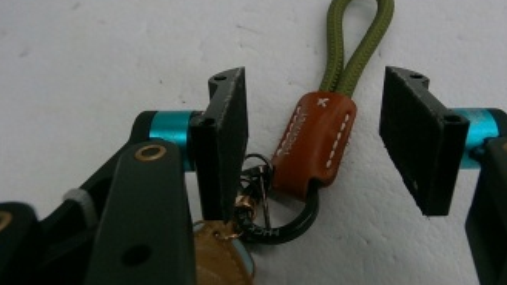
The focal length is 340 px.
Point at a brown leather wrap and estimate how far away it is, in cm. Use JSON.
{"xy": [307, 157], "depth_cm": 11.2}
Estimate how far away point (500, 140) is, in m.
0.07
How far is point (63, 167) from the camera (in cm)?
12.6
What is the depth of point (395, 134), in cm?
9.7
